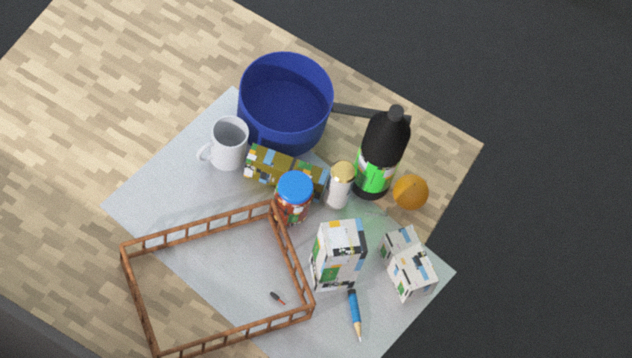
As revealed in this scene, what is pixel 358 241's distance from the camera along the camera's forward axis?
2.29m

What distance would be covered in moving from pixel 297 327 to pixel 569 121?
157.1 cm

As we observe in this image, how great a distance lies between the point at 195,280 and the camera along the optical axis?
7.946 ft

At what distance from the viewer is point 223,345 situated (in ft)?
7.74

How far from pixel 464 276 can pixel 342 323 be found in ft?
3.40

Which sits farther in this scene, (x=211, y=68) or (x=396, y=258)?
(x=211, y=68)

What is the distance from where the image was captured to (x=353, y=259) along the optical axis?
2.31m

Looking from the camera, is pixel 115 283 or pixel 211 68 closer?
pixel 115 283

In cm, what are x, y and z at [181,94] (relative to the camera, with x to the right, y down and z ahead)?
(-29.2, -18.4, 260.9)

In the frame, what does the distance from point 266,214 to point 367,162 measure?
24.6cm

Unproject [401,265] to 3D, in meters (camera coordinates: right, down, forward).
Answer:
(0.172, 0.175, 2.415)

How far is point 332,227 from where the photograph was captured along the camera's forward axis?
7.548 feet

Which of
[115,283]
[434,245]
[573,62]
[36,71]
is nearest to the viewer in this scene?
[115,283]

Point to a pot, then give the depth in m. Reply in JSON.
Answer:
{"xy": [289, 102], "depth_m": 2.629}

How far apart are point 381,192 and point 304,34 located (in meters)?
1.26

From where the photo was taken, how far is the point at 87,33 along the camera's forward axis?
264.7cm

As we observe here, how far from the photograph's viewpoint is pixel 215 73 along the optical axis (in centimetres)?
264.3

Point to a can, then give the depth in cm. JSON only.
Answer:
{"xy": [339, 184], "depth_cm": 242.4}

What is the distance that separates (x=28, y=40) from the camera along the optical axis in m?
2.62
